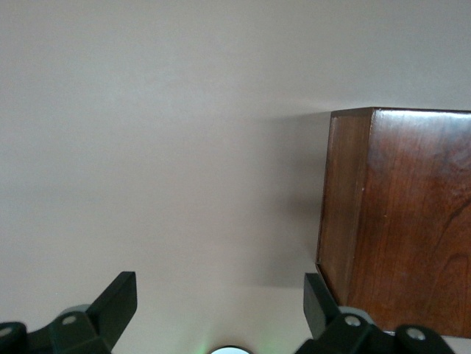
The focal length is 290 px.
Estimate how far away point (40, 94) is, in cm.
61.2
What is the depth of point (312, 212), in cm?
63.2
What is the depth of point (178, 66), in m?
0.587
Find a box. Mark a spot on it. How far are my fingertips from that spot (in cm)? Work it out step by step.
Where the fingertips would meet: at (219, 288), depth ~ 16.4 cm
Box: at (397, 221), depth ~ 41.0 cm
Forward = object depth - fingertip depth = 41.0 - 16.4 = 24.6 cm
Right of the fingertips ~ 24.2 cm
Down from the fingertips ~ -0.2 cm
Distance = sqrt(forward**2 + right**2 + down**2) = sqrt(24.6**2 + 24.2**2 + (-0.2)**2) = 34.5 cm
